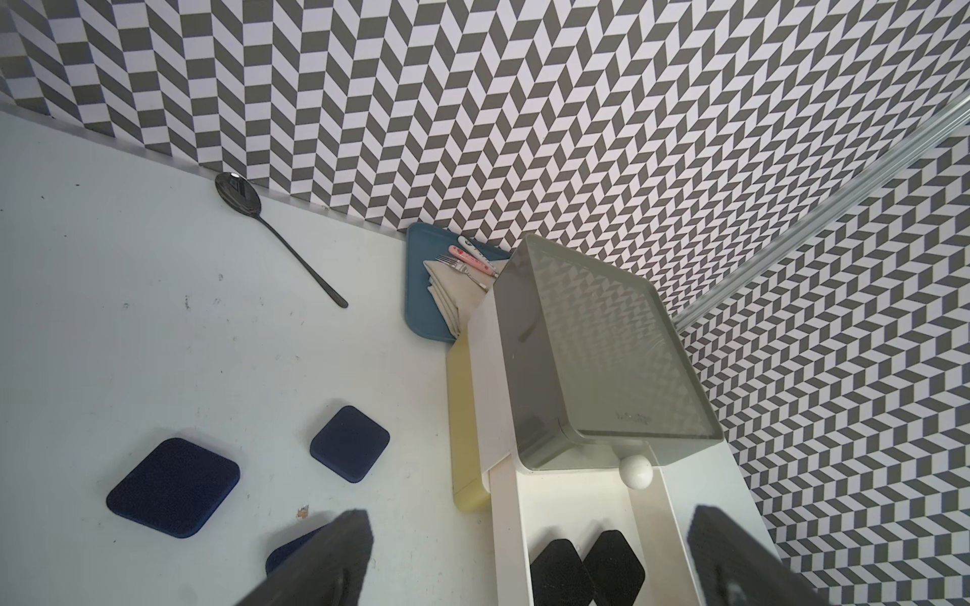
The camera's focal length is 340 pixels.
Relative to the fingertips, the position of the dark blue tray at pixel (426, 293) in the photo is higher.
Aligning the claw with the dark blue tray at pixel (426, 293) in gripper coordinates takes 13.0 cm to the left and 10.2 cm down.
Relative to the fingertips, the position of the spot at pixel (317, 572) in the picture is lower.
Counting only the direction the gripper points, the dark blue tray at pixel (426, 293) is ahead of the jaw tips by 40.9 cm.
